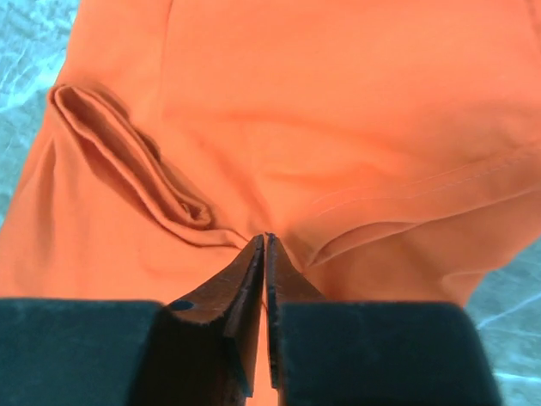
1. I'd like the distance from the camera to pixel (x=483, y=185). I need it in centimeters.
About 14.1 cm.
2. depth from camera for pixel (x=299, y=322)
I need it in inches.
Close to 1.3 in.
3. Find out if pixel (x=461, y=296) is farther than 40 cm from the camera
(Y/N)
N
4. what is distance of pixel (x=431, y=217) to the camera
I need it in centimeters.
The camera is 14.4 cm from pixel (x=431, y=217).
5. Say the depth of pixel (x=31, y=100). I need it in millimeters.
Depth: 188 mm.
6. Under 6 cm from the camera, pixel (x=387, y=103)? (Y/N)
N
